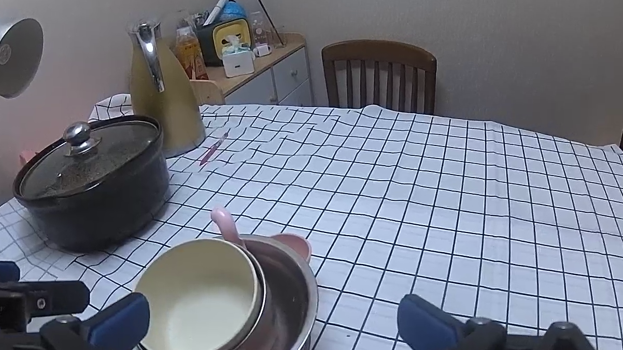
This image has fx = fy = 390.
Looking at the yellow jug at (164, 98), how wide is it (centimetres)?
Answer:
12.5 centimetres wide.
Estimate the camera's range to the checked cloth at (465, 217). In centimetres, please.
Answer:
It's 48.3 centimetres away.
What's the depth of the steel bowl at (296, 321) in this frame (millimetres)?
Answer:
Roughly 296 millimetres from the viewpoint.
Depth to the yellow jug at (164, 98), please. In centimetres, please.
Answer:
About 70.7 centimetres from the camera.
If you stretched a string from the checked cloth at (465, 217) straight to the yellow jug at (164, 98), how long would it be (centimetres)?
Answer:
They're about 57.0 centimetres apart.
